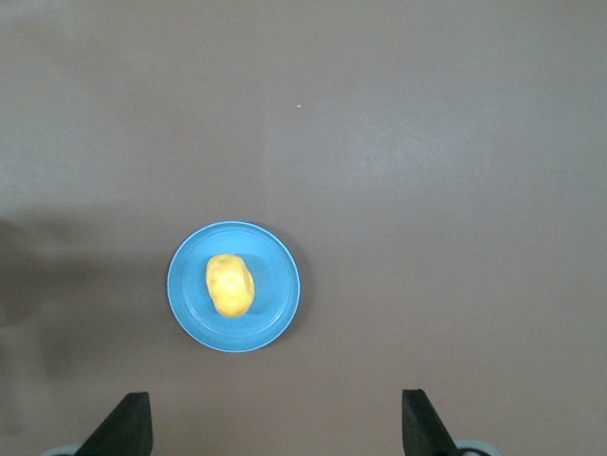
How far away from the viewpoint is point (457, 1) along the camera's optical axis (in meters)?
0.606

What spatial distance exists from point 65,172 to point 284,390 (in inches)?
18.59

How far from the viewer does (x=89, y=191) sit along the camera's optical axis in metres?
0.647

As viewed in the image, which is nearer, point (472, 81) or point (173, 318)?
point (472, 81)

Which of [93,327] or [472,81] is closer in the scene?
[472,81]

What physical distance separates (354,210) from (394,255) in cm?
9.0

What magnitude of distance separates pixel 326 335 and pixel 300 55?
1.359ft

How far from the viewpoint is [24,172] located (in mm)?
649

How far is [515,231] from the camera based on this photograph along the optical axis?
62.7 cm

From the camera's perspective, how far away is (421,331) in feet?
2.114

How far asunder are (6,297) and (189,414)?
34.3cm

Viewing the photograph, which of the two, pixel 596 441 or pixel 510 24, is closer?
pixel 510 24

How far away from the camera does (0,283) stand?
2.178 feet

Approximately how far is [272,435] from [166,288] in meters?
0.287

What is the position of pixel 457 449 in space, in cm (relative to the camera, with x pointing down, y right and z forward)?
(5.7, 3.9, 10.6)

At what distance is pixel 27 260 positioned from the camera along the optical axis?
65.9 cm

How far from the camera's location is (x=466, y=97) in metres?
0.615

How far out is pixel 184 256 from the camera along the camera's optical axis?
2.094 feet

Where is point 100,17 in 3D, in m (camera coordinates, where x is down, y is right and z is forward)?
(-0.306, -0.294, 0.626)

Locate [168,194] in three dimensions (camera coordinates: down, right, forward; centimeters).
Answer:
(-4.9, -20.3, 64.3)

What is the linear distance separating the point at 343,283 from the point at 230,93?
1.069 feet
